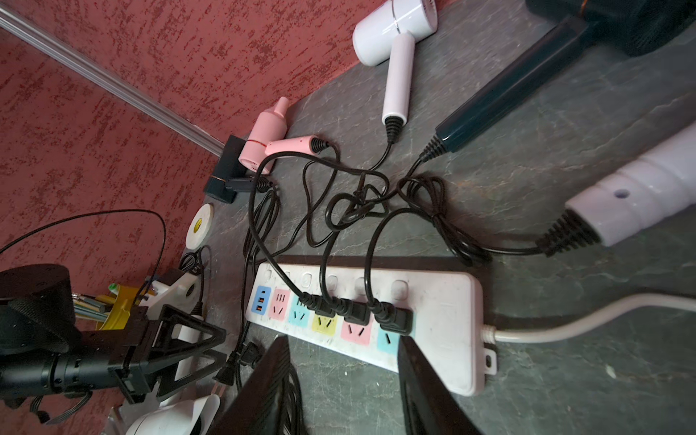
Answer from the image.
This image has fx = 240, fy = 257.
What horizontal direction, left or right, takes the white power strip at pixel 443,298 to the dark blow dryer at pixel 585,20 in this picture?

right

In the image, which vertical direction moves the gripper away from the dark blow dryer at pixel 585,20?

down

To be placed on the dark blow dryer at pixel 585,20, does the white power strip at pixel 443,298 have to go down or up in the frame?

up

